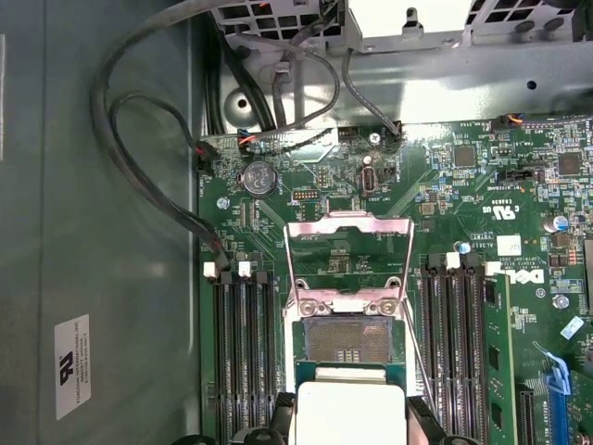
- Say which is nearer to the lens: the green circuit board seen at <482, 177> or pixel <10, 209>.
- I'd say pixel <10, 209>.
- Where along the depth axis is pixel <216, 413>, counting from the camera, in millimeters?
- Its depth is about 219 mm.
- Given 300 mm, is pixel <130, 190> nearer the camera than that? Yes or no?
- Yes
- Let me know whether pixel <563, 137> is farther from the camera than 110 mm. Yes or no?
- Yes
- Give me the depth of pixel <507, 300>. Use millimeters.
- Its depth is about 179 mm.
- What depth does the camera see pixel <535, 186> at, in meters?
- It's 0.212 m away.
